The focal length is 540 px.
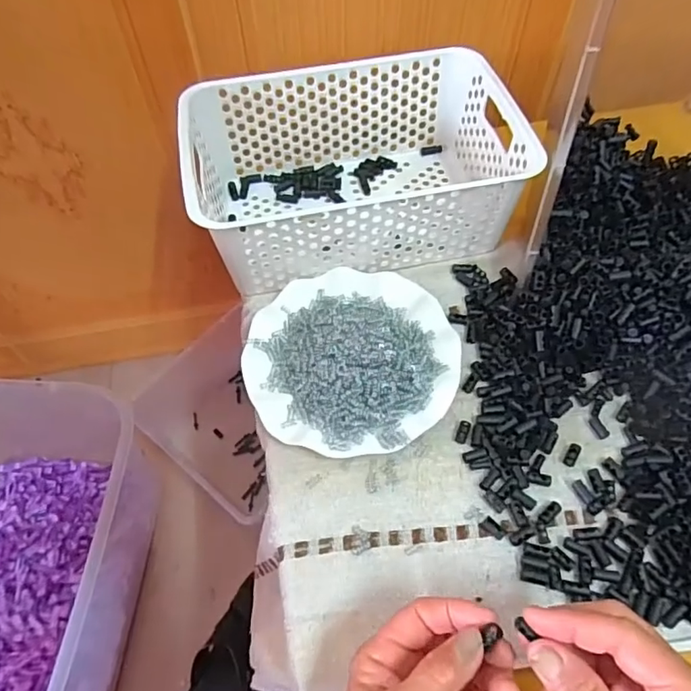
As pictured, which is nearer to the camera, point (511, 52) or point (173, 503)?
point (511, 52)

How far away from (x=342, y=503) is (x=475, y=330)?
0.642 feet

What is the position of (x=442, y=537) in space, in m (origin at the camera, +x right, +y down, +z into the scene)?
(0.073, 0.145, 0.405)

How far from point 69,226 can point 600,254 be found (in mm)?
692

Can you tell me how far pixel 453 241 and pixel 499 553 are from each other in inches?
11.10

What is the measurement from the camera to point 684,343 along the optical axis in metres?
0.432

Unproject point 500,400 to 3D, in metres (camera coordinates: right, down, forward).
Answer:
(0.132, 0.047, 0.457)

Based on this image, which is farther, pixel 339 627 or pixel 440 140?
pixel 440 140

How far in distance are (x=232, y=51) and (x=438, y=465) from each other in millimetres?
504

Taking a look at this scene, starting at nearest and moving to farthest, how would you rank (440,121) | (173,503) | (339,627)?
(339,627) < (440,121) < (173,503)

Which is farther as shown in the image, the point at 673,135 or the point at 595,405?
the point at 673,135

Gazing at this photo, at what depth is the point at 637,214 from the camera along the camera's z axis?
1.637 ft

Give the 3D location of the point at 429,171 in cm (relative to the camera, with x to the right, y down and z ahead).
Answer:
(9.7, -20.1, 61.9)

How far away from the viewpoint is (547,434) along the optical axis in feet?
1.439

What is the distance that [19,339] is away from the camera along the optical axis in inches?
38.81

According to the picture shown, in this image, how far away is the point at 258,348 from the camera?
473mm

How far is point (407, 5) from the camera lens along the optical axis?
60.3cm

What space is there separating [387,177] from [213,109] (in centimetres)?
20.1

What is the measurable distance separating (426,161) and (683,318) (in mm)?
326

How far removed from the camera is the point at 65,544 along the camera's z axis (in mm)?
815

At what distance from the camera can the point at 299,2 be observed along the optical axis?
1.903ft

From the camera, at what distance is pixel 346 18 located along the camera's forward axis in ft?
1.973

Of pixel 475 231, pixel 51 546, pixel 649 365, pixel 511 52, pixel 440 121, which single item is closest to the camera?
pixel 649 365
